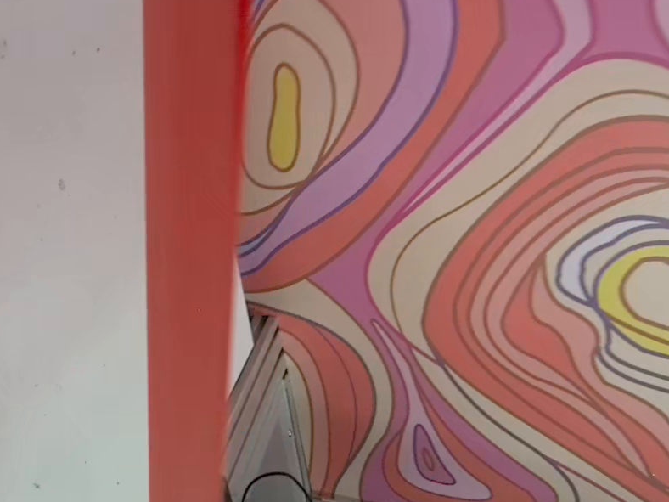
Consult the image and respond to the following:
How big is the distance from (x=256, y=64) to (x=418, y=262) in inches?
9.29

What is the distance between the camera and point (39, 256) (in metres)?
0.270

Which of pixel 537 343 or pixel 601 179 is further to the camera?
pixel 537 343

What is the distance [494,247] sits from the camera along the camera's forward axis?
0.577 meters

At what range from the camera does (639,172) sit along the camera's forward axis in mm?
528

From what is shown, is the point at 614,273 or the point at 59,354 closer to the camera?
the point at 59,354

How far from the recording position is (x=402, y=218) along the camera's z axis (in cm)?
58.1

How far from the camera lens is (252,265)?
2.098ft

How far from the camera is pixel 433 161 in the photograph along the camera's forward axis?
0.551 meters

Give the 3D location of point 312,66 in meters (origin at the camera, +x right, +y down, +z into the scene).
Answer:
(-0.026, -0.154, 0.533)

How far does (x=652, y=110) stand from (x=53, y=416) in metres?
0.471

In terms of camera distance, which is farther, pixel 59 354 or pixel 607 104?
pixel 607 104

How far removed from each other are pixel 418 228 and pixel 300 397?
0.258 metres

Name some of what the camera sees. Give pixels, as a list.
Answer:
- paper (197, 227)

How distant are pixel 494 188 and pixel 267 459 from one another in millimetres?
334

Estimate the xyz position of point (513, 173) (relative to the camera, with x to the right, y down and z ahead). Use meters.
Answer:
(0.140, -0.059, 0.544)

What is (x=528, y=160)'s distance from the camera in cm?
53.8

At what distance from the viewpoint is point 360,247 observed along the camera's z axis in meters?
0.602
